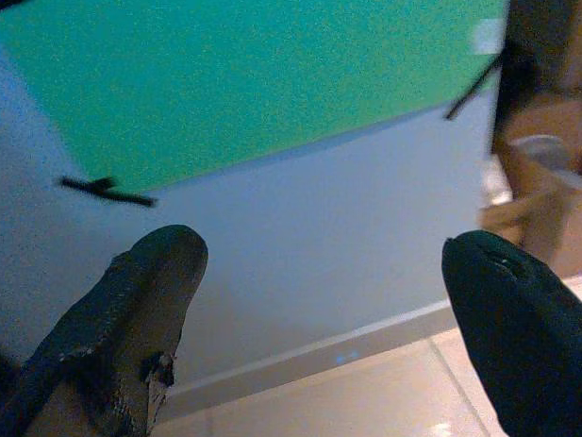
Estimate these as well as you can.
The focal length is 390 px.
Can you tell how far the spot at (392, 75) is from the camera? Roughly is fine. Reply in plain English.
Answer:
The range from the camera to the spot at (392, 75) is 50 cm.
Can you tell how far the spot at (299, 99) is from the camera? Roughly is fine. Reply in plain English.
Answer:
The range from the camera to the spot at (299, 99) is 49 cm.
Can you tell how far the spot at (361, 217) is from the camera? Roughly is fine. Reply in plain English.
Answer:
The range from the camera to the spot at (361, 217) is 64 cm.
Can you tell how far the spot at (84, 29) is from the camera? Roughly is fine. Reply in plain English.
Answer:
The range from the camera to the spot at (84, 29) is 39 cm.
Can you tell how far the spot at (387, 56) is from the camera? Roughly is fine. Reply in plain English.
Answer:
The range from the camera to the spot at (387, 56) is 48 cm.
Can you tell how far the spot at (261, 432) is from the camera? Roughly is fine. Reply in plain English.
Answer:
The range from the camera to the spot at (261, 432) is 81 cm.
